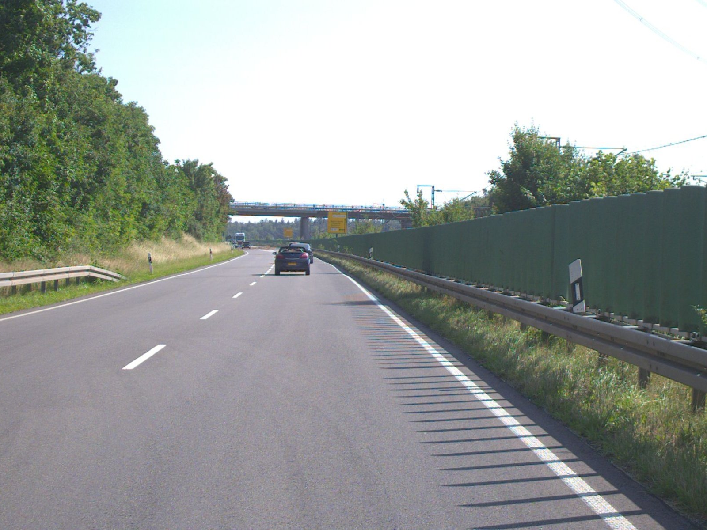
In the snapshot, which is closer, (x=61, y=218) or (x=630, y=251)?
(x=630, y=251)

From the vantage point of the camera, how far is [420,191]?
78004 mm

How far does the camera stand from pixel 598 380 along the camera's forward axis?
50.0 feet

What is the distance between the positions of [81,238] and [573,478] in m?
52.2

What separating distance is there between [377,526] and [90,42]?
54117mm

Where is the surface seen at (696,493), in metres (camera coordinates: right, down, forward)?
(2.01, 1.33, 8.93)

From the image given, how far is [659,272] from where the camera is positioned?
1380cm

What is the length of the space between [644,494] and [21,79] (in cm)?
4550

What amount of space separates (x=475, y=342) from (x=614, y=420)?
10.4 m

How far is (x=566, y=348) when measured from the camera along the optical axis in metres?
19.0

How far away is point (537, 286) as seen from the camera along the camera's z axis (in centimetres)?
2166

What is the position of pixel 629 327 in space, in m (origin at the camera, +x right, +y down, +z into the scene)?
(2.86, 0.64, 15.75)

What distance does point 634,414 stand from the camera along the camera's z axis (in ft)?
40.8

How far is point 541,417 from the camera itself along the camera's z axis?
1309 centimetres

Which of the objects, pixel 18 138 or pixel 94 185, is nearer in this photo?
pixel 18 138

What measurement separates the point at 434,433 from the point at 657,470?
2.46 m

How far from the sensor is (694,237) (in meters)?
12.5

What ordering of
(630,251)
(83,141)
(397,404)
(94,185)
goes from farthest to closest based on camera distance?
(94,185)
(83,141)
(630,251)
(397,404)

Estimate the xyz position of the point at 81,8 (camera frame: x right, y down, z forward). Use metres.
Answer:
(-10.81, -10.13, 59.87)

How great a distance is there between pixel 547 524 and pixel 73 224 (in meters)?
54.9

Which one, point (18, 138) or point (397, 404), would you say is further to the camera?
point (18, 138)

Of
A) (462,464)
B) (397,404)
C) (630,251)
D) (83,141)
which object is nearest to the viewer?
(462,464)

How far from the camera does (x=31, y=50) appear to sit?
54.7 meters
